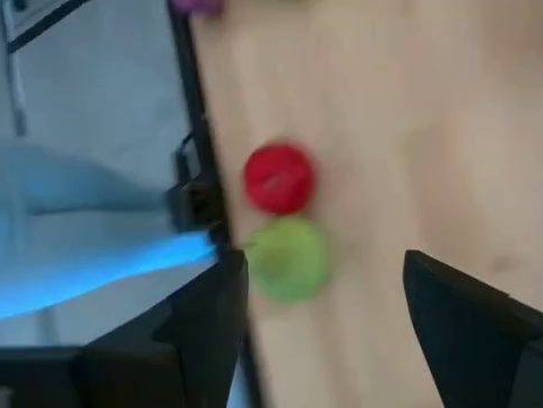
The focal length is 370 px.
viewer distance to the surface at (308, 326) - 34.7 centimeters.
range the surface at (43, 88) to the surface at (310, 75) - 216.2 centimeters.
the surface at (141, 82) distance from lens - 166.5 centimeters.
the surface at (310, 75) range from camera - 35.8 centimeters.
distance from camera to the surface at (240, 138) - 39.5 centimeters.
